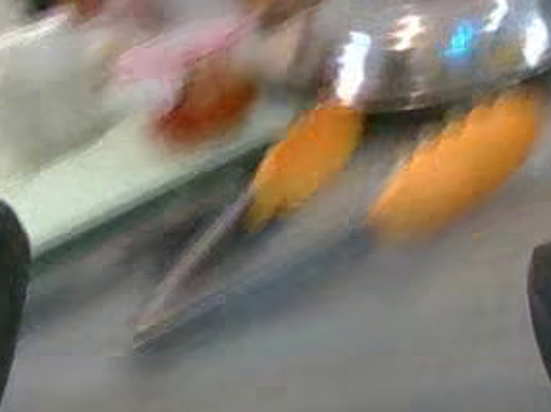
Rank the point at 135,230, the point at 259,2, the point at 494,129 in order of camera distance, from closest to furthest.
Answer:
the point at 494,129 < the point at 135,230 < the point at 259,2

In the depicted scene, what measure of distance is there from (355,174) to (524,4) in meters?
0.122

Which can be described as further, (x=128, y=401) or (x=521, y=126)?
(x=521, y=126)

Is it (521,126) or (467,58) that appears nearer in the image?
(521,126)

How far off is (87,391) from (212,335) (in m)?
0.050

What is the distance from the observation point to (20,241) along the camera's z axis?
0.095 m

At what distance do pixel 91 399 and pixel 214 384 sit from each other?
0.160 feet

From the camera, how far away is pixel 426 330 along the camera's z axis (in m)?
0.254

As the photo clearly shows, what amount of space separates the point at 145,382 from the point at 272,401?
5.5cm

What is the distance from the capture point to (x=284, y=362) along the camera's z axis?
0.861 ft

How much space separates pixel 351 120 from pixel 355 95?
1.5 cm

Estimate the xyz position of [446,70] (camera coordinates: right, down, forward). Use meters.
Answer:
(0.084, -0.067, 0.389)

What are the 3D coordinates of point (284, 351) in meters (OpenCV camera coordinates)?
(0.003, 0.050, 0.268)

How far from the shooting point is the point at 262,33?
549 millimetres

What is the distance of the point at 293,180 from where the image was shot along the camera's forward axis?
14.38 inches

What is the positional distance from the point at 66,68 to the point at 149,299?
26.8 centimetres

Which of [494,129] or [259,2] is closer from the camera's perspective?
[494,129]

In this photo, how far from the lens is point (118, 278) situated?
359 mm

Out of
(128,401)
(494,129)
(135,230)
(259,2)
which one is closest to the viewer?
(128,401)

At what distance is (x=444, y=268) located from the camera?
0.282m

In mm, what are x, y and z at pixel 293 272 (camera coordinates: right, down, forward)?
(6, 25, 297)

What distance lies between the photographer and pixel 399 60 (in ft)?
1.303

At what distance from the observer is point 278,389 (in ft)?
0.820
